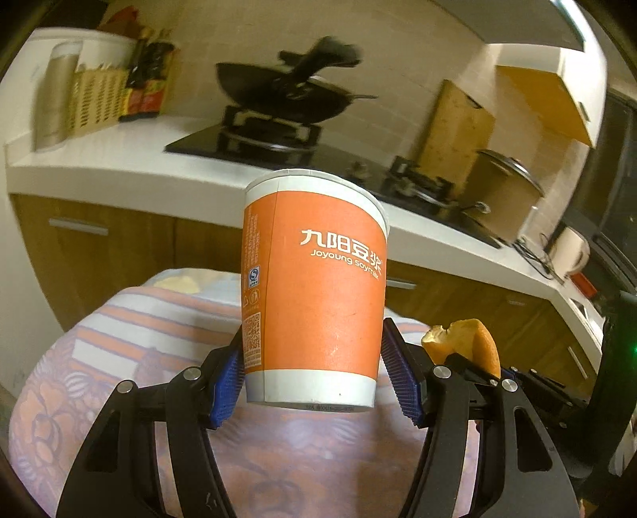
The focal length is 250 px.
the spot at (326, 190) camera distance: 107 mm
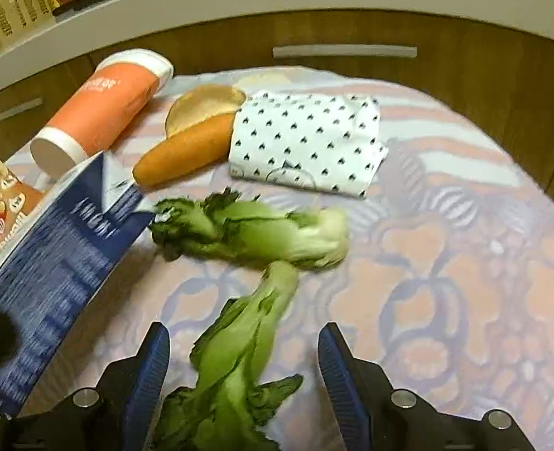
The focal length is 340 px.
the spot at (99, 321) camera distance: 154 mm
